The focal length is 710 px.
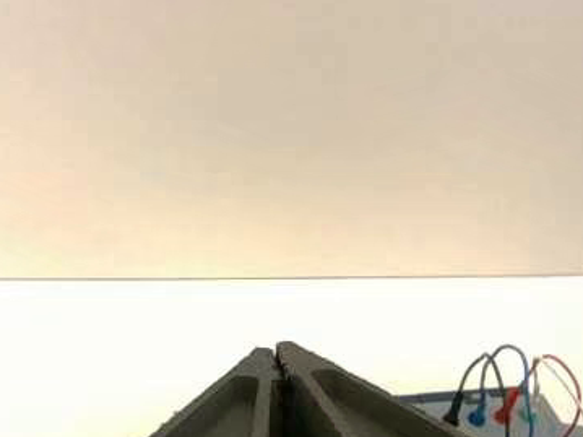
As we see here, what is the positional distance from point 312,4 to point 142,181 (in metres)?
0.243

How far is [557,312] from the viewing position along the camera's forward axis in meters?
0.842

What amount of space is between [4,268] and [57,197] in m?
0.112

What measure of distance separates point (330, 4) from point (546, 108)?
269 mm

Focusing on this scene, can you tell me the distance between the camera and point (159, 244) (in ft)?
2.520

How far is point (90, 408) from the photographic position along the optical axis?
0.626 meters

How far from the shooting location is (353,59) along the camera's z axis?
693 millimetres

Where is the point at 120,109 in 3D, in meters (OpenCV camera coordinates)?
(-0.166, -0.105, 0.673)

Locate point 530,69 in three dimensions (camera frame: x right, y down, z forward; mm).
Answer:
(237, -150, 739)

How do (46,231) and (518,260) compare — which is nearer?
(46,231)

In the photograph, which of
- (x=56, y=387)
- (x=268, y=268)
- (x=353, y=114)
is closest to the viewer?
(x=56, y=387)

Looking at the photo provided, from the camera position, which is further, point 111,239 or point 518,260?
point 518,260

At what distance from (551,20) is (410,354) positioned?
1.179ft

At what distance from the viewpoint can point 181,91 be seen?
0.676 m

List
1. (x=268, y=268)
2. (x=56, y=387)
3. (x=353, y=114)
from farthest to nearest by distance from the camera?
(x=268, y=268), (x=353, y=114), (x=56, y=387)

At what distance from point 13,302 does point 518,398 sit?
50.4 centimetres

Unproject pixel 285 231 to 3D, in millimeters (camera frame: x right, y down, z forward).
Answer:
(-9, 15, 792)

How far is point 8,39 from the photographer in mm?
614

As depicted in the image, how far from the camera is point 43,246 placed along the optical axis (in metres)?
0.740

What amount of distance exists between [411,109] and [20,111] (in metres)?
0.388

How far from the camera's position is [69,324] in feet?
2.334

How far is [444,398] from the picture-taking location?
0.582 meters
